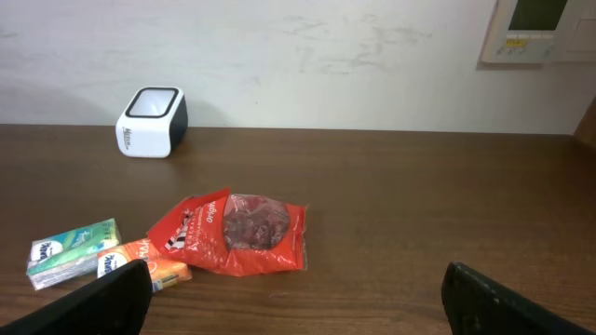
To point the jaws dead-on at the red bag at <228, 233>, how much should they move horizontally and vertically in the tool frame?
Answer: The gripper should go 6.9 cm left and 11.8 cm down.
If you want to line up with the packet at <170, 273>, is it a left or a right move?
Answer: left
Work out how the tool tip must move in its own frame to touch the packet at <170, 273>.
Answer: In the tool frame, the offset from the fingertips to the packet at <170, 273> is 11.6 cm left, 13.5 cm down and 14.0 cm forward.
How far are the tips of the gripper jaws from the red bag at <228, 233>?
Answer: 22.6 cm from the fingertips.
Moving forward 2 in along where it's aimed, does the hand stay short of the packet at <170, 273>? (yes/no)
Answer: Yes.
